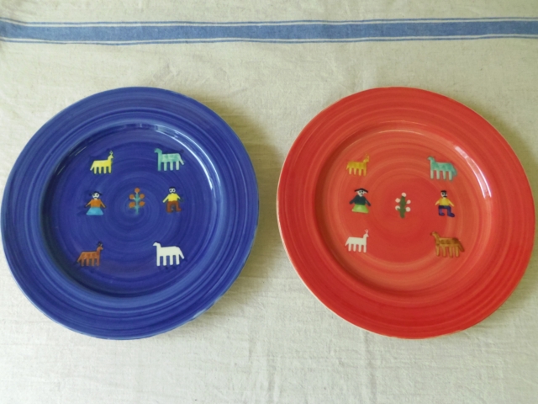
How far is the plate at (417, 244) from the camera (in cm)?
46.0
